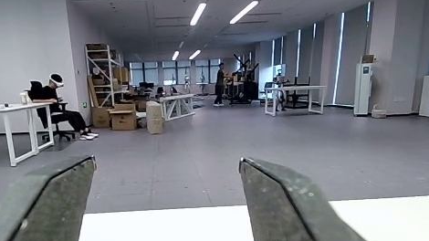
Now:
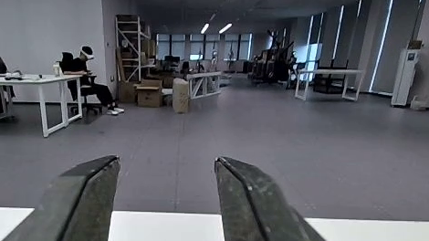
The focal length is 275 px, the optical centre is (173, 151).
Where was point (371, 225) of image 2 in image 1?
hidden
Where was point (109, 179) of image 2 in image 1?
on the gripper
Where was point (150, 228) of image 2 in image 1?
hidden
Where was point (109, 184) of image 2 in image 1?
on the gripper
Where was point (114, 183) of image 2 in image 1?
on the gripper
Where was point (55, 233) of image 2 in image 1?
on the gripper
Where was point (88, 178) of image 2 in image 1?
on the gripper
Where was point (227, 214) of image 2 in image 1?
on the gripper
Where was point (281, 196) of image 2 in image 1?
on the gripper
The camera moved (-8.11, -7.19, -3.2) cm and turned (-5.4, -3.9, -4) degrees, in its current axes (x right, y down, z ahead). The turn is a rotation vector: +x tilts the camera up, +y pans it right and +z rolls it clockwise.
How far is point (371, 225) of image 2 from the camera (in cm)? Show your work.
Same point in image 1: hidden, so can't triangulate
Depth ≈ 48.2 cm
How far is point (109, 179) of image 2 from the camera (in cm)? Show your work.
Same point in image 1: it moves with the camera, so can't triangulate
Depth ≈ 8.7 cm
